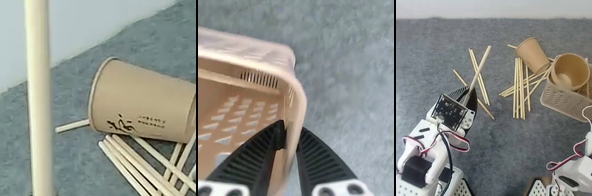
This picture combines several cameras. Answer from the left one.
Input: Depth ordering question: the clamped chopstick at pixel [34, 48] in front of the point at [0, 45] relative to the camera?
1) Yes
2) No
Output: 1
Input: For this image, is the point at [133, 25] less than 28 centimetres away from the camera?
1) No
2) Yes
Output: 1
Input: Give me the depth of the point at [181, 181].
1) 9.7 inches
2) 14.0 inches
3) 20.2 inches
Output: 2
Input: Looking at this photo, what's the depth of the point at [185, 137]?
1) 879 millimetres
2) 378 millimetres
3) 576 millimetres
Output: 2
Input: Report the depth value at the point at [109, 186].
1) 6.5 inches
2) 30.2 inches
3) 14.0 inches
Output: 3
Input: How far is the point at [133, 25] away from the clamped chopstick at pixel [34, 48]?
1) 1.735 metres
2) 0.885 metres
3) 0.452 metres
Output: 3
